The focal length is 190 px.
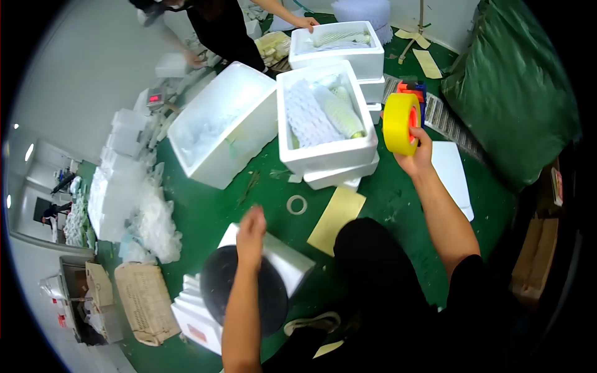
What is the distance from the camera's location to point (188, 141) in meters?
0.988

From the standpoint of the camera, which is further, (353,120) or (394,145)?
(353,120)

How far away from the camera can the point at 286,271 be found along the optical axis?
58.6 cm

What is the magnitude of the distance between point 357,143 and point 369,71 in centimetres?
37.4

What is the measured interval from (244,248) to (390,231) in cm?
67.3

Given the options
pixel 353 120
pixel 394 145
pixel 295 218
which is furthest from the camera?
pixel 295 218

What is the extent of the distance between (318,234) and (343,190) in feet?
0.755

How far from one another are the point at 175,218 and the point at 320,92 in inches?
46.73

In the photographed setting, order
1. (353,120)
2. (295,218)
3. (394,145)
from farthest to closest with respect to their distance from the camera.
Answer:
(295,218), (353,120), (394,145)

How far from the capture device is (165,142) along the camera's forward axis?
138.5 centimetres

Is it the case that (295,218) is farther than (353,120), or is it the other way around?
(295,218)

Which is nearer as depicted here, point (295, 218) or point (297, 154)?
point (297, 154)

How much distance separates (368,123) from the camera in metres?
0.452

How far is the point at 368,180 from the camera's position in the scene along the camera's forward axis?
0.856 m

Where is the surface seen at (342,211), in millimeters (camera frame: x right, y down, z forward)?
(208, 111, 848)

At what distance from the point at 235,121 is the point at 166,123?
1.086 meters

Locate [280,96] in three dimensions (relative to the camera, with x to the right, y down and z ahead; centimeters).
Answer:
(-4.9, -28.4, 55.7)

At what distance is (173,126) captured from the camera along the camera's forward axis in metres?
0.929

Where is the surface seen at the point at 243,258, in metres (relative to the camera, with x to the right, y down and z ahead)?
(-0.115, 0.157, 0.387)

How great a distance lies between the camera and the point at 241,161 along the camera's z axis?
0.987m

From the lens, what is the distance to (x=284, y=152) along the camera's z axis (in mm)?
502

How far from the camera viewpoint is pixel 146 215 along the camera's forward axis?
1.076 meters

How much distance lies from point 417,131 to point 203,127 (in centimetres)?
110.8
